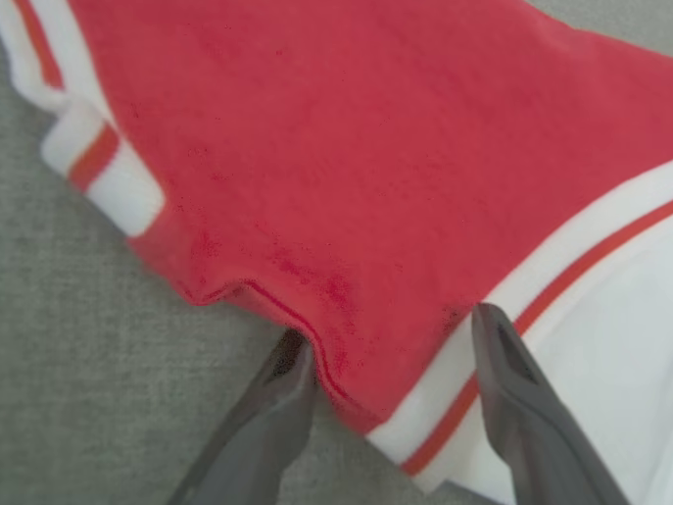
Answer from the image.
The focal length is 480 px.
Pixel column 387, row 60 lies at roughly 4.9in from the camera.
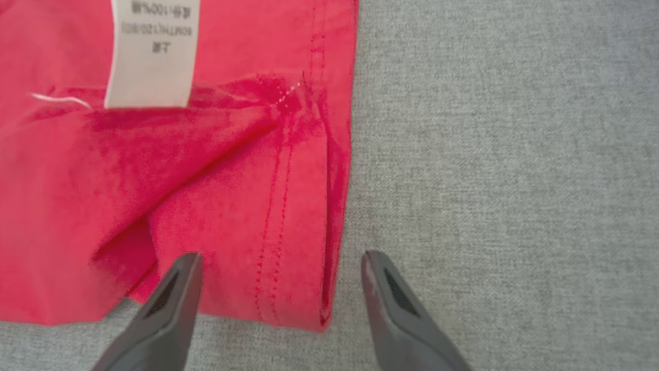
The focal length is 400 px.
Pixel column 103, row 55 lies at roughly 6.8in from the camera.
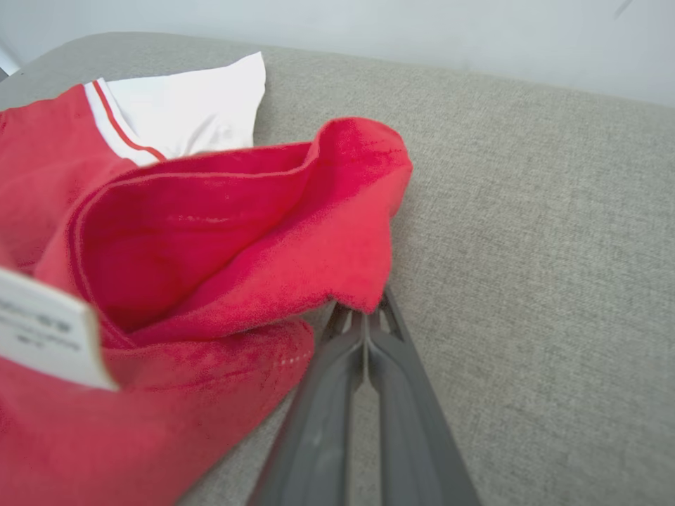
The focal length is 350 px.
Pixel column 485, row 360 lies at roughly 4.7in from the camera.
